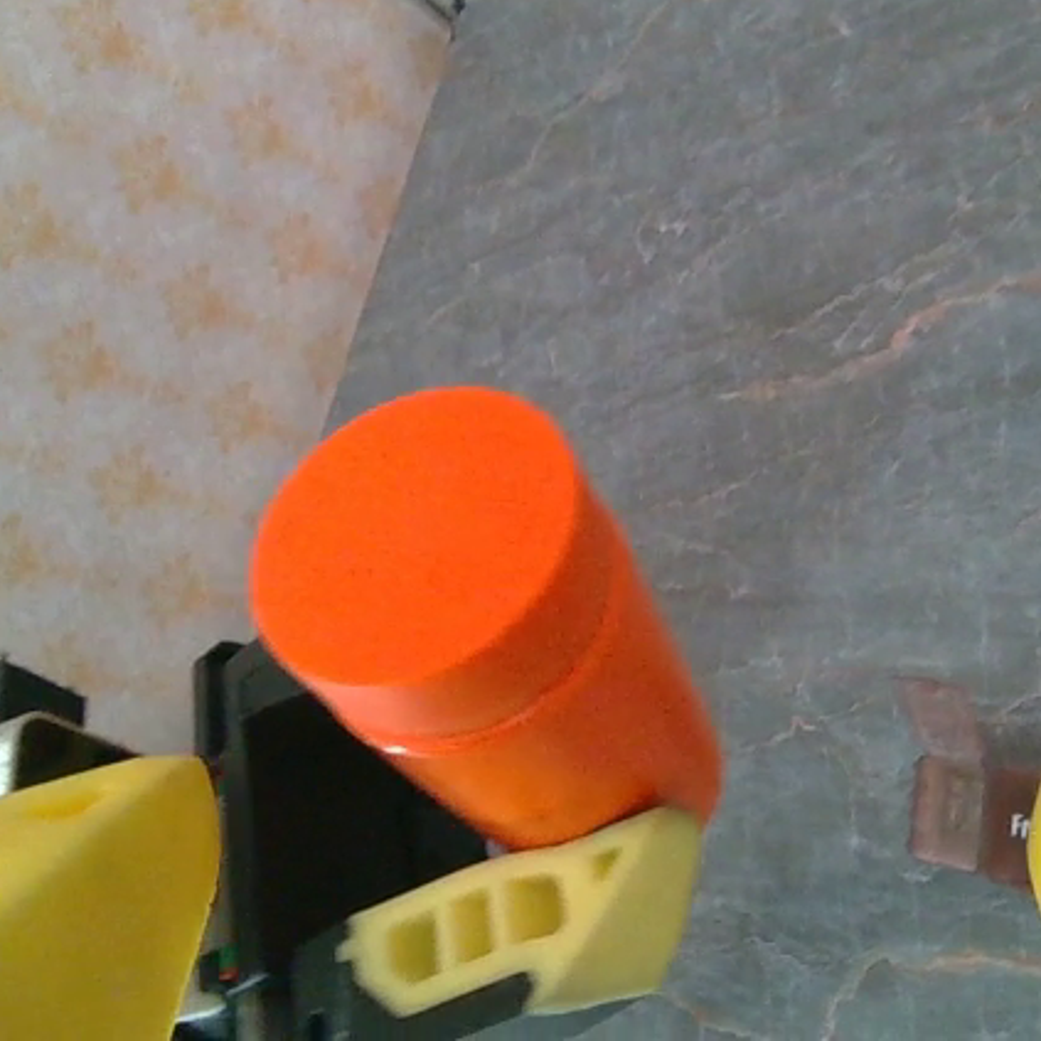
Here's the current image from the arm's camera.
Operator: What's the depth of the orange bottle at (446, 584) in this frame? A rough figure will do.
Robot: 13 cm.
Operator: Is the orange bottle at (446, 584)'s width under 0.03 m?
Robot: No.
